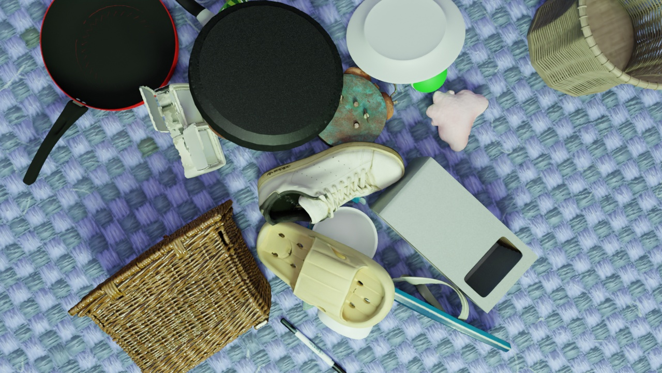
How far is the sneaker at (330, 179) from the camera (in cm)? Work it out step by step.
Edges: (259, 208), (401, 157)
Physical size across the view ≈ 23.3 cm
Apparent size = sqrt((401 - 259)^2 + (208 - 157)^2) = 151 px
Focal length ≈ 470 px
Depth = focal length * physical size / apparent size = 470 * 23.3 / 151 = 72.5 cm
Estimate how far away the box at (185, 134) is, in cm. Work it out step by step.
Edges: (160, 87), (208, 172)
Physical size across the view ≈ 14.5 cm
Apparent size = sqrt((208 - 160)^2 + (172 - 87)^2) = 98 px
Depth = focal length * physical size / apparent size = 470 * 14.5 / 98 = 69.5 cm
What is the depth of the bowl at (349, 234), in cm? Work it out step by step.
Edges: (315, 224), (375, 252)
Physical size across the view ≈ 11.2 cm
Apparent size = sqrt((375 - 315)^2 + (252 - 224)^2) = 66 px
Depth = focal length * physical size / apparent size = 470 * 11.2 / 66 = 79.8 cm
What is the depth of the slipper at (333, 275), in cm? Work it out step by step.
Edges: (259, 231), (390, 310)
Physical size across the view ≈ 23.0 cm
Apparent size = sqrt((390 - 259)^2 + (310 - 231)^2) = 153 px
Depth = focal length * physical size / apparent size = 470 * 23.0 / 153 = 70.7 cm
